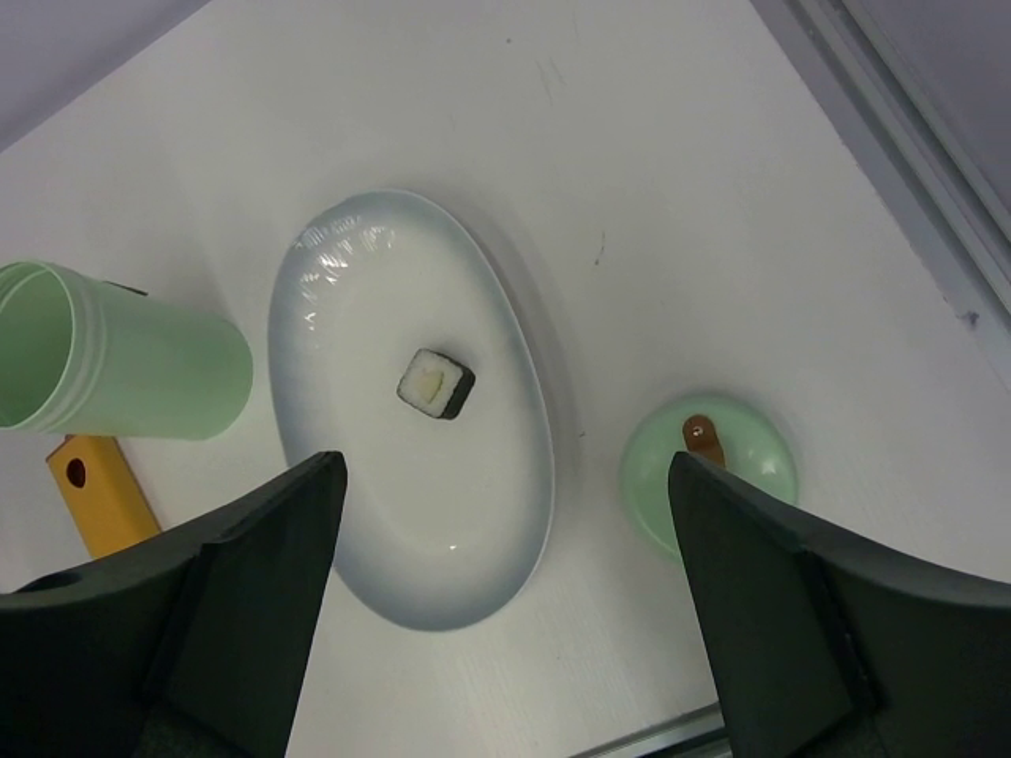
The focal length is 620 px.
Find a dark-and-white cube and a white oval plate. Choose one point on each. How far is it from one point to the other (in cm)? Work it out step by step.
Dark-and-white cube: pixel (435, 384), depth ≈ 42.5 cm
White oval plate: pixel (411, 539), depth ≈ 43.9 cm
Offset in the image plane ≈ 11.1 cm
Depth offset = 43.9 − 42.5 = 1.4 cm
Straight-line distance = √(offset in the image plane² + depth offset²) = √(11.1² + 1.4²) = 11.2 cm
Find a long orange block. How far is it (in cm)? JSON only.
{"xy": [98, 490], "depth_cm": 49.5}
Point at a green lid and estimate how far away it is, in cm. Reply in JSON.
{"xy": [762, 457], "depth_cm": 36.9}
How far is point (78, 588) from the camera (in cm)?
7.1
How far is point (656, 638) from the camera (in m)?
0.394
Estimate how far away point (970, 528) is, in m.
0.356
